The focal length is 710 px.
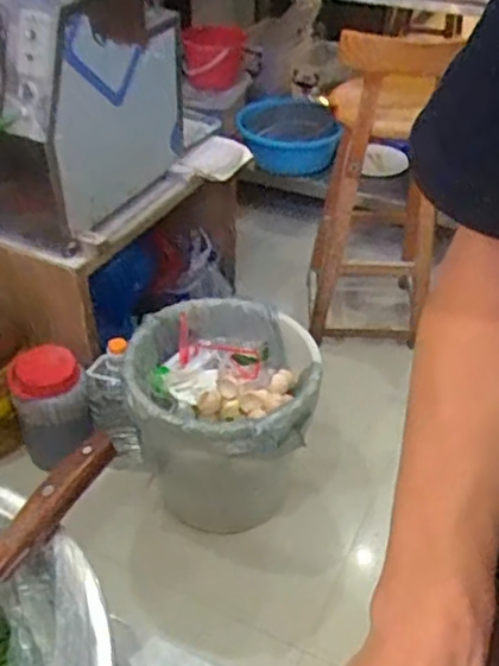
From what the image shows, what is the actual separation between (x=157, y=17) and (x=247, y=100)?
34.06 inches

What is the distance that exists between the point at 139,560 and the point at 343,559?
392mm

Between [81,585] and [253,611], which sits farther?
[253,611]

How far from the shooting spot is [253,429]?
46.89 inches

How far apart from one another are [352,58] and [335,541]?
3.016 ft

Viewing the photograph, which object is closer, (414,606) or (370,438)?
(414,606)

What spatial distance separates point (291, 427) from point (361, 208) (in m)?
0.835

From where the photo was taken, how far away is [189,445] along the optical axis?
3.960 feet

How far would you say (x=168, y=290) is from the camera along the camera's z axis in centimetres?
169.1

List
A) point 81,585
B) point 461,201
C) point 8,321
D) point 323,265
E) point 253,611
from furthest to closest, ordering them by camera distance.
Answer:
point 323,265 → point 8,321 → point 253,611 → point 81,585 → point 461,201

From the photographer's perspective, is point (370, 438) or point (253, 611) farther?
point (370, 438)

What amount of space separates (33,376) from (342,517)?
2.220ft

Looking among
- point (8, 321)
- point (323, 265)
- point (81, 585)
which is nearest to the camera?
point (81, 585)

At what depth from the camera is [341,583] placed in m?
1.319

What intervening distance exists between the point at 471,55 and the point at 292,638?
1.152 meters

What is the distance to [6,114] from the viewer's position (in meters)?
1.188

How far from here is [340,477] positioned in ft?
4.976

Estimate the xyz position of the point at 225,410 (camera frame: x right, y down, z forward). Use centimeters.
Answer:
(-4.5, 14.2, 129.9)

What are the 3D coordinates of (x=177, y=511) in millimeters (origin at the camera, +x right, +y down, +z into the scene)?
(-145, 361, 1417)

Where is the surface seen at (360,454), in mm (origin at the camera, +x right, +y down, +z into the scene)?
(243, 266, 1554)

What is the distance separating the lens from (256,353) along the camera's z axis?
140.4 centimetres

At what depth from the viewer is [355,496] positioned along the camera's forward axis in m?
1.469

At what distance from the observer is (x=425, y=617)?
34.6cm
